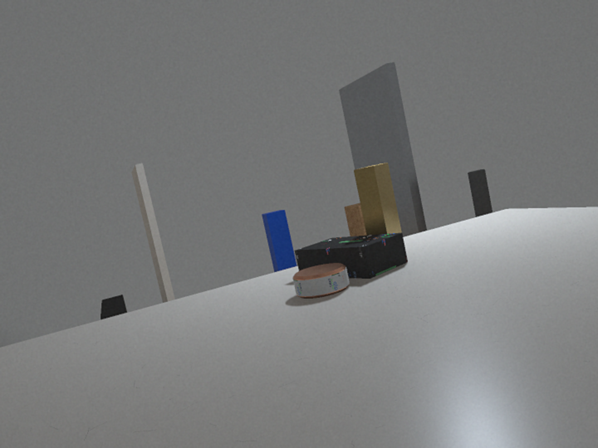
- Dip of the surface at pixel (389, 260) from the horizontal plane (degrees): 90 degrees
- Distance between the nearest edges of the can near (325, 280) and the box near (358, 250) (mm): 28 mm
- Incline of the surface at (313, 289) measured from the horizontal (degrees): 90 degrees
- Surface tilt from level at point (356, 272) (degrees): 90 degrees
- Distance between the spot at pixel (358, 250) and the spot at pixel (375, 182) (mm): 169 mm
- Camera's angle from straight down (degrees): 85 degrees
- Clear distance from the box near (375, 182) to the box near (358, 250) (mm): 14 mm
